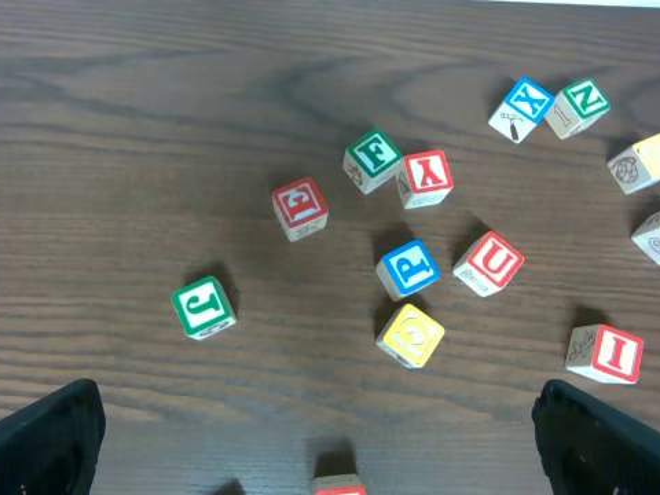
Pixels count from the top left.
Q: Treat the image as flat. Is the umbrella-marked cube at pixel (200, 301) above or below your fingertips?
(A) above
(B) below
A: A
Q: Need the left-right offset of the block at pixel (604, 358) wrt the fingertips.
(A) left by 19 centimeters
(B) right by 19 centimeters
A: B
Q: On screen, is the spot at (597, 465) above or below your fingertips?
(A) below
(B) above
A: A
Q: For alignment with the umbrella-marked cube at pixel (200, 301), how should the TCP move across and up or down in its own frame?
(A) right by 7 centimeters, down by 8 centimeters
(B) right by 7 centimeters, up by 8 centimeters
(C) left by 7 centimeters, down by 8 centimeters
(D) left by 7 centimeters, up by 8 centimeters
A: C
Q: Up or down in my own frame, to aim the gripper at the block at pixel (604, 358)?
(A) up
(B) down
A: B
